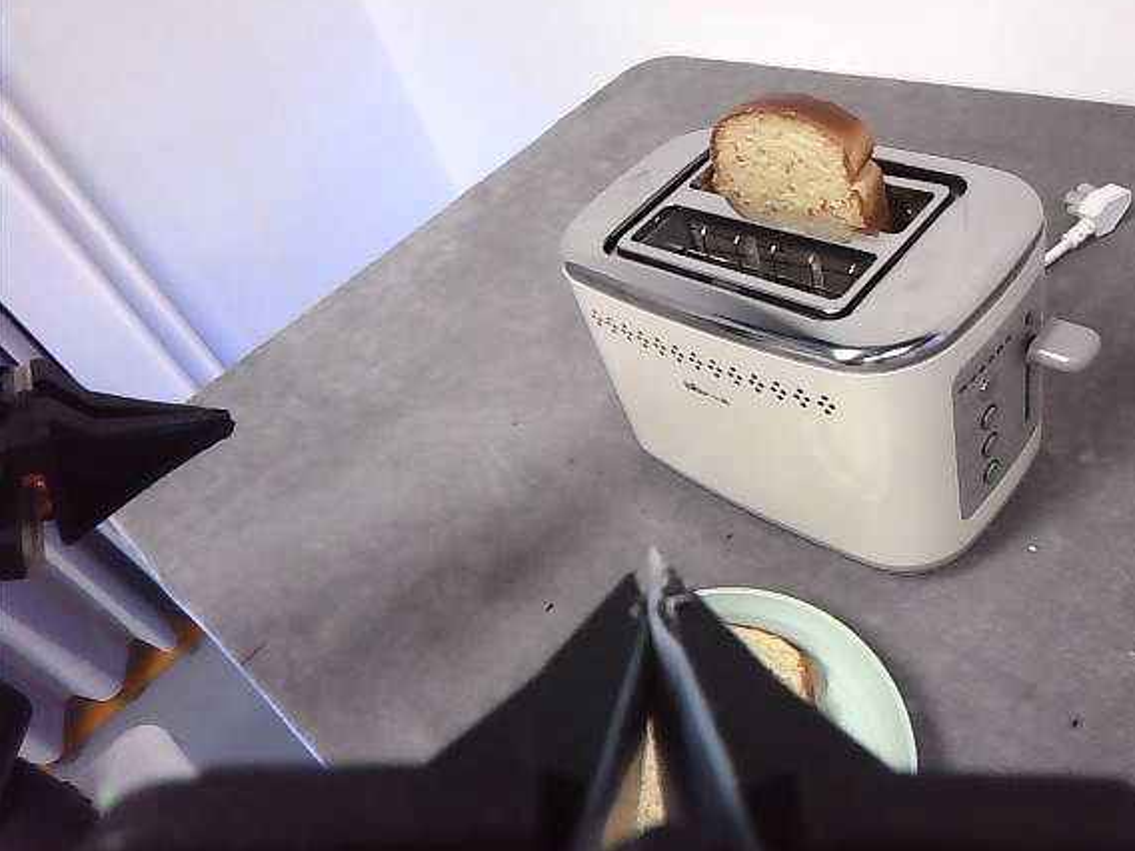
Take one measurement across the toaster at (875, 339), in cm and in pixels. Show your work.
Physical size ≈ 28.5 cm
Opposite edges: (604, 192), (1041, 430)
Size in the image = sqrt((1041 - 604)^2 + (430 - 192)^2) = 498 px
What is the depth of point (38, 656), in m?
1.498
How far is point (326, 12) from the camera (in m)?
1.391
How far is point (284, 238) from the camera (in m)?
1.476
